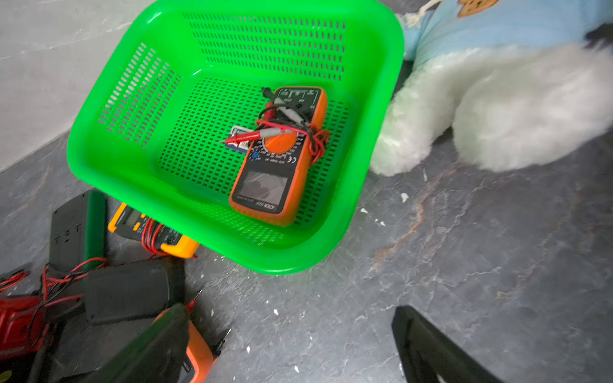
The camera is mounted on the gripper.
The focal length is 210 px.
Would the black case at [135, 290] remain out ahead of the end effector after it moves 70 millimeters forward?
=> Yes.
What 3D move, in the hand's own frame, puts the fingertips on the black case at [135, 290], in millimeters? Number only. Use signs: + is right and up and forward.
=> -195, -127, 118
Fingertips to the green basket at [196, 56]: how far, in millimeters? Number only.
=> 408
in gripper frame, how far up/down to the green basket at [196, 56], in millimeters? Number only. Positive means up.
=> 117
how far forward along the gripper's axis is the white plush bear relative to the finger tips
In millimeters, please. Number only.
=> 82
